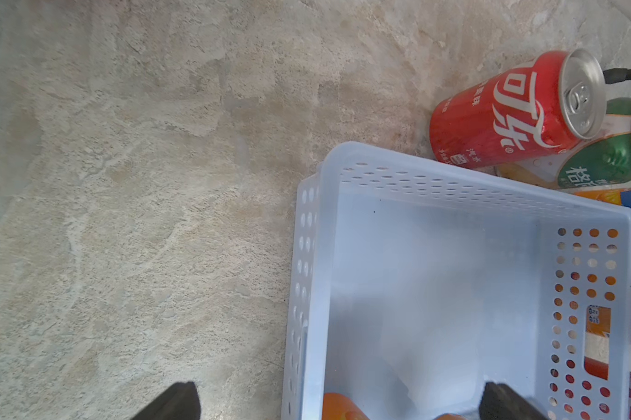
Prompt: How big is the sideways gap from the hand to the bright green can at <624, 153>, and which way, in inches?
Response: Right 8.3 in.

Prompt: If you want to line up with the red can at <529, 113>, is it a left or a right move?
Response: Right.

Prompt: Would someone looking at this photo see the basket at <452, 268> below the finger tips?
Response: No.

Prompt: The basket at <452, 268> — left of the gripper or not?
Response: No.

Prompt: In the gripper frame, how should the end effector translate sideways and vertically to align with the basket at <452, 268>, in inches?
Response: Right 4.2 in, down 3.3 in.

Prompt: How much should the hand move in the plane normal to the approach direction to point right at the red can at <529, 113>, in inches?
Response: Right 4.8 in, up 2.2 in.

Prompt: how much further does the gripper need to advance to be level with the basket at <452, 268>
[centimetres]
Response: 17.9 cm.

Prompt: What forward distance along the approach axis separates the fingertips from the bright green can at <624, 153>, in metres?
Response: 0.163 m.

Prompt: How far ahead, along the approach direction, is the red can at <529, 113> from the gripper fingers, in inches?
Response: 5.6 in.

